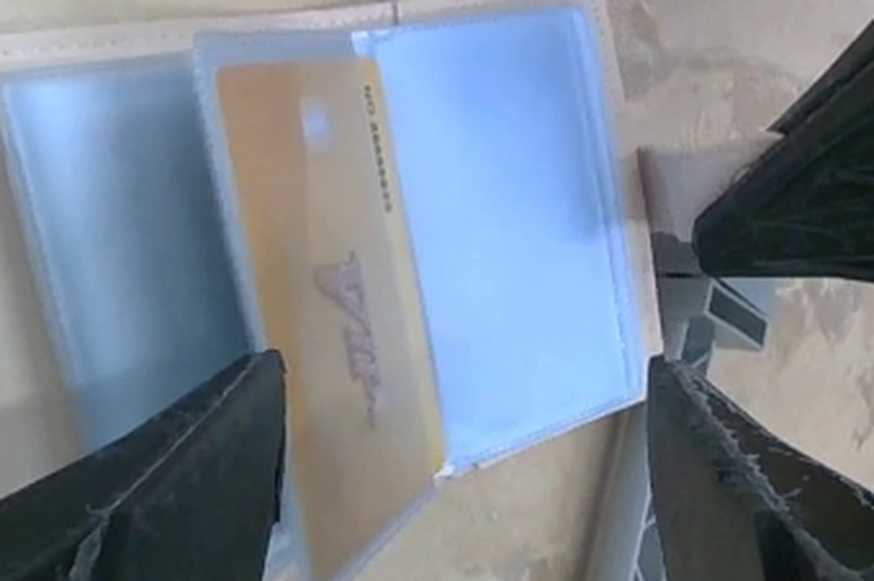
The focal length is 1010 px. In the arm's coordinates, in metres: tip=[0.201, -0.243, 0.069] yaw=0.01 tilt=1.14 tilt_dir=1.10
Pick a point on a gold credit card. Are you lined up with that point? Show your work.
Gold credit card: at (309, 134)
Spot straight below the gripper: (336, 369)
Offset right in the image ≈ -0.005 m
Offset up in the image ≈ 0.040 m
Image right, in the arm's axes = (cos(yaw), sin(yaw)) = (cos(0.01), sin(0.01)) = (1.000, 0.010)
Image up, in the arm's axes = (-sin(yaw), cos(yaw)) = (-0.010, 1.000)
Move = offset right * image right + offset up * image up = -0.005 * (1.000, 0.010) + 0.040 * (-0.010, 1.000) = (-0.005, 0.040) m
Target = tip + move = (0.201, -0.243) + (-0.005, 0.040) = (0.196, -0.203) m
Length of the move = sqrt((-0.005)^2 + 0.040^2) = 0.040 m
Lined up (within 0.02 m)? 0.040 >= 0.02, so no
